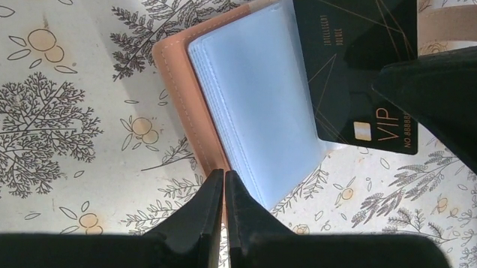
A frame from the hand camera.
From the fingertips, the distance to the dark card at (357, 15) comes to 9.3 cm.
